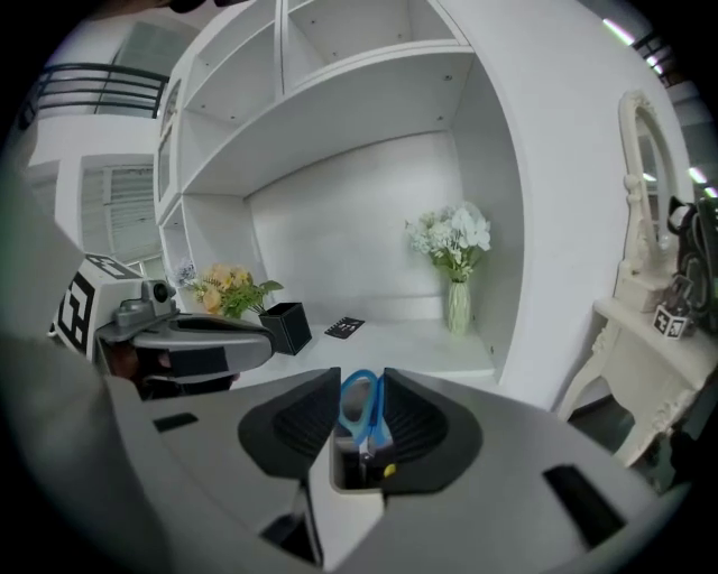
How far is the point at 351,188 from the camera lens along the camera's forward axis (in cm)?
42.9

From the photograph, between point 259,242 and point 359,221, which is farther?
point 259,242

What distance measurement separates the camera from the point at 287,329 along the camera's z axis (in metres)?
0.405

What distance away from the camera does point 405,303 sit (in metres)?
0.470

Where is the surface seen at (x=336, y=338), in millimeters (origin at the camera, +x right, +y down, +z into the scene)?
(-71, 138, 441)

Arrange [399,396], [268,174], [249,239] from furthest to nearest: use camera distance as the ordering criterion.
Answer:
1. [249,239]
2. [268,174]
3. [399,396]

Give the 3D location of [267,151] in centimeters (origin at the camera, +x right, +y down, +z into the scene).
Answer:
(-22.2, -31.6, 30.3)

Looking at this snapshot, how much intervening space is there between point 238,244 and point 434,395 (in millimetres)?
671

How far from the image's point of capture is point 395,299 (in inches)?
18.84

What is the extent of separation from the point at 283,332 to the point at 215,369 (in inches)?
13.02

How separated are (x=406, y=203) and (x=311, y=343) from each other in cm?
46.7

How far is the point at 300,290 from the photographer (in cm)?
59.2

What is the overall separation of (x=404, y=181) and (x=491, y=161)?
9.29 inches

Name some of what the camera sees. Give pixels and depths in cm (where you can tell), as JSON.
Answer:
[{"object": "scissors", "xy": [377, 410]}, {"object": "small black spiral-bound notebook", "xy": [344, 327], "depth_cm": 48.0}, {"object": "square black holder", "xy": [287, 326], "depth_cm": 40.5}]

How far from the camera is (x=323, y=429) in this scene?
77mm

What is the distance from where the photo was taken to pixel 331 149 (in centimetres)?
36.9

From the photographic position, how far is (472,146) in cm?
22.3

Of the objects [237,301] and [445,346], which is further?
[445,346]
